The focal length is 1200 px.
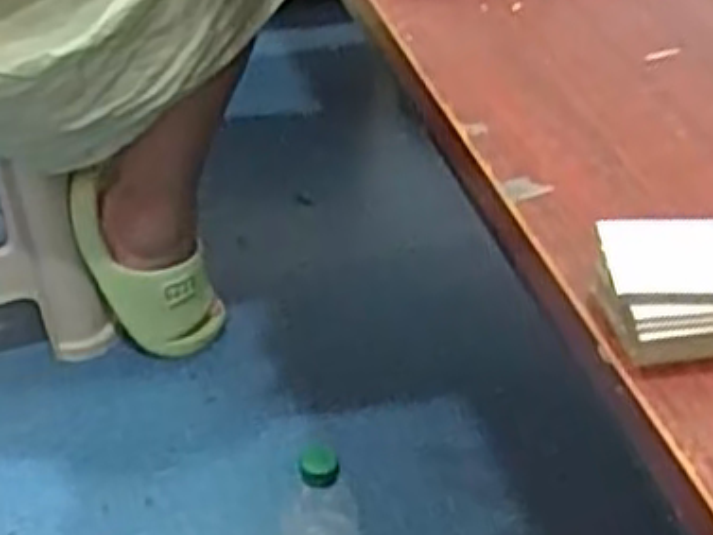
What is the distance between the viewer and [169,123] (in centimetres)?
113.0

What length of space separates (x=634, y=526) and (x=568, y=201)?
862mm

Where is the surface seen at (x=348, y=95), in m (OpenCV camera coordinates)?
(-0.012, -0.259, 1.787)

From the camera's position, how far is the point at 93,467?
1275mm

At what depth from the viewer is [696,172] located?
0.406 metres

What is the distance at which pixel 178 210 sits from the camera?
4.088 feet

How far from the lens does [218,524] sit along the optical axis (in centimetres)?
120.6

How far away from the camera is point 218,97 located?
1.109 m

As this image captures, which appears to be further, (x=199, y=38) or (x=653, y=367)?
(x=199, y=38)

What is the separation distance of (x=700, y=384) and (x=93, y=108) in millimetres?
836

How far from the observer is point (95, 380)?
1.358m

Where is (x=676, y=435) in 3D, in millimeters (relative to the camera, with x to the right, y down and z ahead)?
(81, 42, 310)

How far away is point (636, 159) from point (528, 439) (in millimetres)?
916

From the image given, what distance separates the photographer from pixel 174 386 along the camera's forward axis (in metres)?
1.354

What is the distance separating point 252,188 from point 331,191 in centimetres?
10.9

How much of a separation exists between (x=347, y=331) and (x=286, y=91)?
0.497m

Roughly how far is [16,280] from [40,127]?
0.833ft

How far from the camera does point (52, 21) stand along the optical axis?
1.031 m

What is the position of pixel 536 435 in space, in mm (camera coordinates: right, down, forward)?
(190, 179, 1299)
